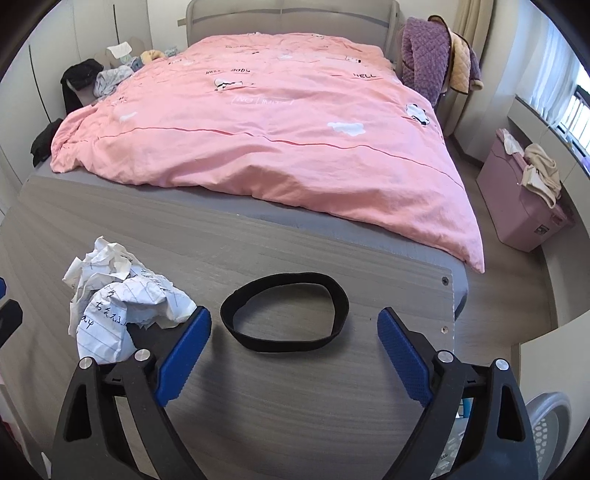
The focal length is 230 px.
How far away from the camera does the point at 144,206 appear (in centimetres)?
16.6

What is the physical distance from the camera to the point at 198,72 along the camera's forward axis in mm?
659

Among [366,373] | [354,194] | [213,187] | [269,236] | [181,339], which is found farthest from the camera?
[213,187]

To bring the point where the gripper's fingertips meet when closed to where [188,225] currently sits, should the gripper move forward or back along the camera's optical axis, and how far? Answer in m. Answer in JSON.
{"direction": "forward", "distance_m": 0.027}

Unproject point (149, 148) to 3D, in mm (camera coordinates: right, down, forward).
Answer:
(-286, -194, 345)

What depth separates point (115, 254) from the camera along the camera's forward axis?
0.105 m

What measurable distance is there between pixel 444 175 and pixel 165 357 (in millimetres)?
474

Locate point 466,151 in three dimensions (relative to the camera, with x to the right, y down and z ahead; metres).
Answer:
(1.360, -0.762, 1.299)

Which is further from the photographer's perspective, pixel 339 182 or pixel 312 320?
pixel 339 182

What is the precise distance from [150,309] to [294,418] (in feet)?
0.329

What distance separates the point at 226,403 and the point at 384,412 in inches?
3.50

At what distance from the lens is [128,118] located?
0.412 m

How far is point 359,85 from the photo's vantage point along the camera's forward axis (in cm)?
54.3

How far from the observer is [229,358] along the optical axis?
0.368 feet

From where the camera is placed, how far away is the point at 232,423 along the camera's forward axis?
92 mm

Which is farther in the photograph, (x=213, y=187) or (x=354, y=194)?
(x=213, y=187)

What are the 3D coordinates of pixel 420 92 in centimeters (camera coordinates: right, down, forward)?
(64.4, -79.6, 82.4)

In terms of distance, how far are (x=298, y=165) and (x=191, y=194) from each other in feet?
0.580

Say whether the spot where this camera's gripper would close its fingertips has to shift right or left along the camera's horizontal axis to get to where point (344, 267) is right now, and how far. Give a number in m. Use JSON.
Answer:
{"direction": "right", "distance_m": 0.031}

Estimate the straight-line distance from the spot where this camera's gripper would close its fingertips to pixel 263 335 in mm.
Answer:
25

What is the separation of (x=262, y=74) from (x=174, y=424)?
851mm

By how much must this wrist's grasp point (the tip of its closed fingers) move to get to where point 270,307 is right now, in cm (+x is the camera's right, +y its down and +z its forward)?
(-1.6, -0.2, 0.0)

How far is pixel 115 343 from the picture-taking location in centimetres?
8.4

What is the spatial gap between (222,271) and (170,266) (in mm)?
39

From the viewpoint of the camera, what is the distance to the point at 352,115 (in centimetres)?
43.1

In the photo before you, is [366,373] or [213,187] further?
[213,187]

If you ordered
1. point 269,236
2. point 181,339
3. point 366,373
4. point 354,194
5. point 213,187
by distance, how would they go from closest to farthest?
point 181,339 → point 366,373 → point 269,236 → point 354,194 → point 213,187
